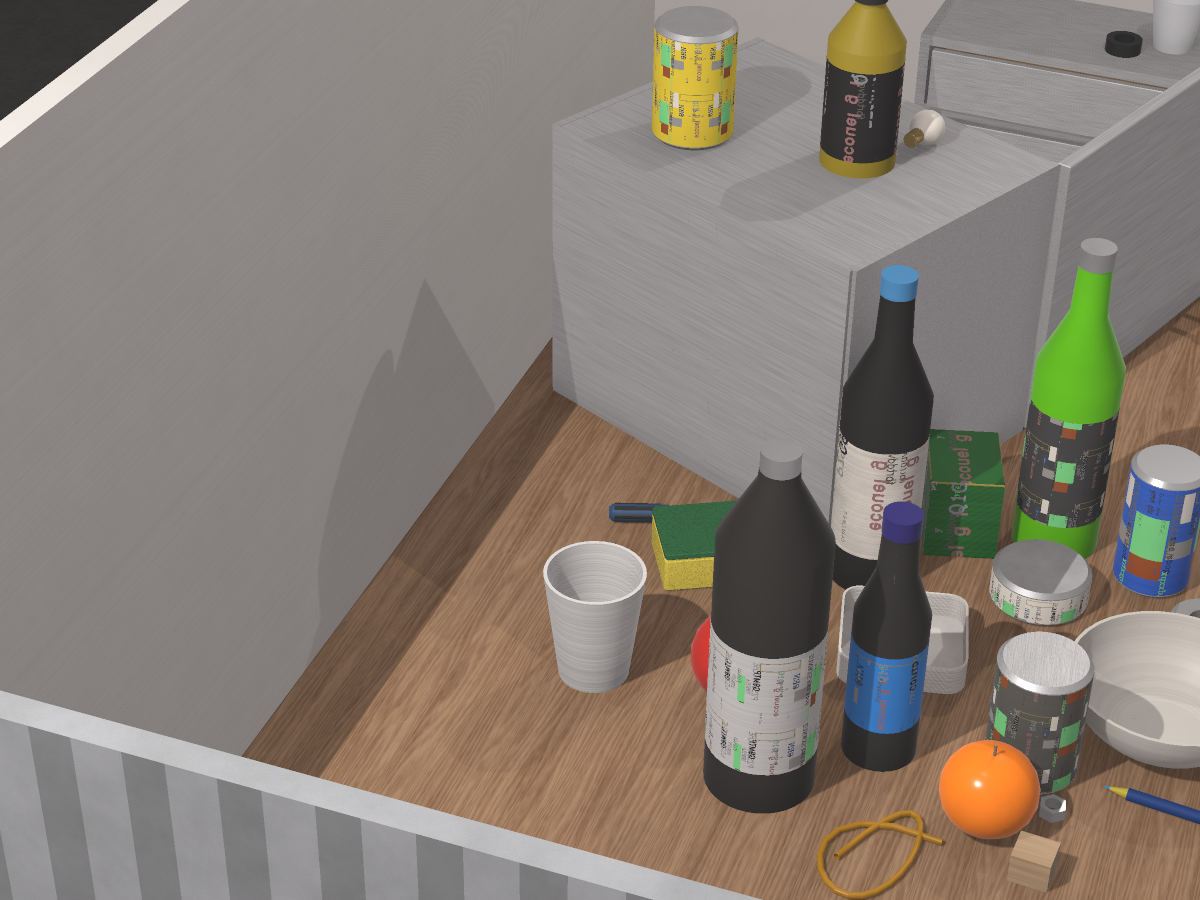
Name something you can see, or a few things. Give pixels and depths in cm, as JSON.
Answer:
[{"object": "bottle", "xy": [1073, 415], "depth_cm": 195.7}, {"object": "bulb", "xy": [925, 129], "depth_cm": 206.1}]

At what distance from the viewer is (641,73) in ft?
8.627

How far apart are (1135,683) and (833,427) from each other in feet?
1.088

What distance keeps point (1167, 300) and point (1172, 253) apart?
0.194ft

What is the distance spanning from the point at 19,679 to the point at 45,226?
317 mm

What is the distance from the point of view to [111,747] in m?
1.256

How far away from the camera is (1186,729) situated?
6.107 feet

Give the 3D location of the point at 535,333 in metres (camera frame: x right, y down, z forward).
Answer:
(-0.069, -0.124, 2.467)

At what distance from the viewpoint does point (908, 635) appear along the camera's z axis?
174.4 centimetres

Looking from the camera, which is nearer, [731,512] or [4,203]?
[4,203]

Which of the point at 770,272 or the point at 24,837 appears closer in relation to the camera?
the point at 24,837

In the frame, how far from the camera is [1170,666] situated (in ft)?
6.243

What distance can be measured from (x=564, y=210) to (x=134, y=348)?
60.7cm

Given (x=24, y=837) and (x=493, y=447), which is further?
(x=493, y=447)

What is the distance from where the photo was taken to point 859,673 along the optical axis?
1.779m

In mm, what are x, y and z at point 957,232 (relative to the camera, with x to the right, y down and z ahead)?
(307, -187, 1982)

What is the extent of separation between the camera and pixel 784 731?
1735 mm

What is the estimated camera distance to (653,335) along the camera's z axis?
6.951 ft
